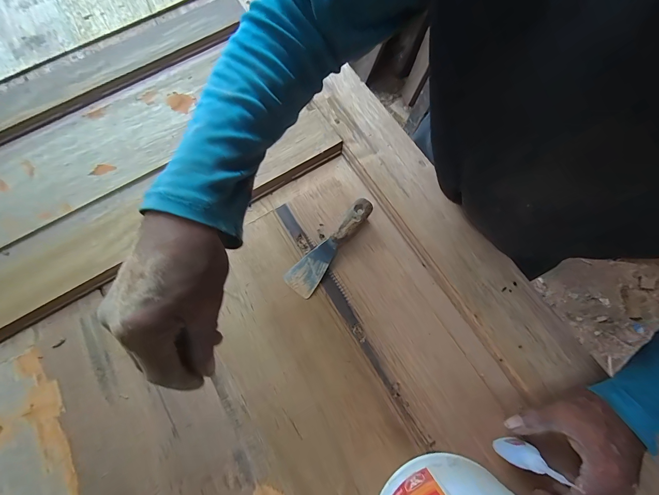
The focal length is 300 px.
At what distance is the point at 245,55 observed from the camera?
24.8 centimetres

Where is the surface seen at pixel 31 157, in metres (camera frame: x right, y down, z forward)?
(-0.492, -0.149, 0.492)

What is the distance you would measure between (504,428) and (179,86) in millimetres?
709

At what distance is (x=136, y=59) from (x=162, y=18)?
113 mm

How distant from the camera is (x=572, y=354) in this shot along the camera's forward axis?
0.388 metres

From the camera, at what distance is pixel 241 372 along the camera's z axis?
383 mm

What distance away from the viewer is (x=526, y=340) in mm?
392

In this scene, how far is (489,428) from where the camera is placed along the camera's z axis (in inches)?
14.28

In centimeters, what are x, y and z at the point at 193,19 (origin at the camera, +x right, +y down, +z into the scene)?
(-25.8, -43.0, 56.3)

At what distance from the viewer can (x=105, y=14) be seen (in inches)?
23.03

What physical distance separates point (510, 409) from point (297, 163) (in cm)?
44.3

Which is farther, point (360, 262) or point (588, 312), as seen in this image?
point (588, 312)

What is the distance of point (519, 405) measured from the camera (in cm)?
36.7

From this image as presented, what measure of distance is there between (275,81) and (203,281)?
0.589 feet

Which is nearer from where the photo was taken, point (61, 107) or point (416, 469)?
point (416, 469)

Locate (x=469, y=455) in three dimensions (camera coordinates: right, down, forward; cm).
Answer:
(16.8, 24.9, 35.7)

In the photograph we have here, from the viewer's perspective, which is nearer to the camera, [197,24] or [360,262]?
[360,262]

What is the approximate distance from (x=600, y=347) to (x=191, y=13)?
1.779 m

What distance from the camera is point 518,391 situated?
14.75 inches

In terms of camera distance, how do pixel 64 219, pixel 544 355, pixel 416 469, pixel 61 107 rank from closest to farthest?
pixel 416 469
pixel 544 355
pixel 64 219
pixel 61 107

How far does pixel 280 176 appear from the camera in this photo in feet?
1.532

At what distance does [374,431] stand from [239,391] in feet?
0.575

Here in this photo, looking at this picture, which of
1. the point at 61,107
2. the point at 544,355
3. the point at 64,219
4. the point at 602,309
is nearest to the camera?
the point at 544,355
